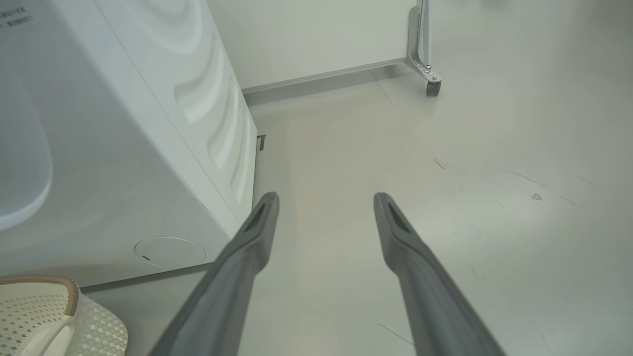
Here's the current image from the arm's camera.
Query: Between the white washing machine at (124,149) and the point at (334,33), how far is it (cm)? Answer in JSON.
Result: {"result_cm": 74.8}
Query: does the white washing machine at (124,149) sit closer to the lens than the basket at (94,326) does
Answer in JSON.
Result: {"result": true}
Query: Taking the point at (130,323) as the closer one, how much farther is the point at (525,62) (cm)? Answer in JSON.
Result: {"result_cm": 41.9}
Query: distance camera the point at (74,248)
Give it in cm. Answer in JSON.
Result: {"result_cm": 37.9}
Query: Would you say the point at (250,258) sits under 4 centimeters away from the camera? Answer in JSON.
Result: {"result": false}
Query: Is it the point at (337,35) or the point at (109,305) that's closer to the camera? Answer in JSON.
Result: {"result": "point at (109,305)"}
